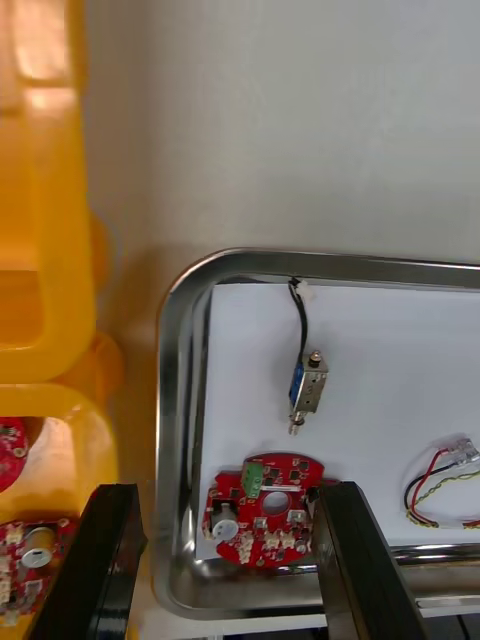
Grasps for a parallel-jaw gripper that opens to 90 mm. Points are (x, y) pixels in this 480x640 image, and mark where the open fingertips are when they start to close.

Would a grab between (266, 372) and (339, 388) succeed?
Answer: Yes

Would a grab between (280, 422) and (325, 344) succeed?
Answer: No

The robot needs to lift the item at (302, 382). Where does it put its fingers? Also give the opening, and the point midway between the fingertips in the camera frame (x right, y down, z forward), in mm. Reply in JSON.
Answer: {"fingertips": [[269, 393], [329, 396]], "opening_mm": 36, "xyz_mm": [40, 49, 227]}

